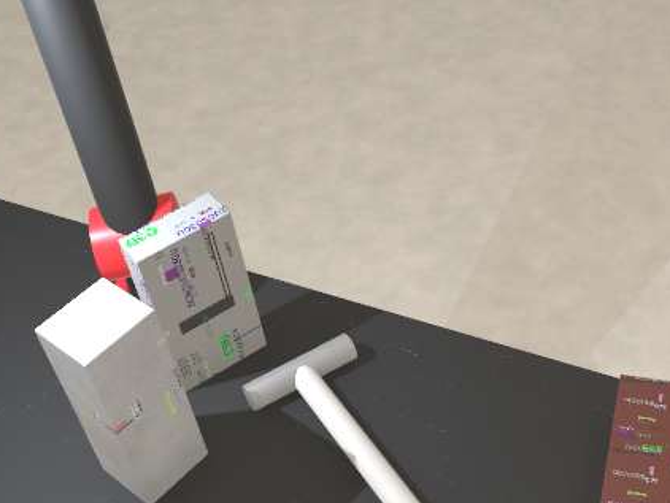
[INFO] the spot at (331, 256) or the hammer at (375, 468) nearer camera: The hammer at (375, 468).
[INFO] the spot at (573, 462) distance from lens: 35.0 inches.
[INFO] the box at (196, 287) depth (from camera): 37.2 inches.
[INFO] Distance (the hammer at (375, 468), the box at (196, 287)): 9.0 inches.
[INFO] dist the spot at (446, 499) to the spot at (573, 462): 4.4 inches.
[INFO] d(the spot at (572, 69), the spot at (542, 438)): 73.3 inches.
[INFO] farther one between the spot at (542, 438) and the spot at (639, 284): The spot at (639, 284).
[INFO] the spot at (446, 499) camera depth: 34.6 inches.
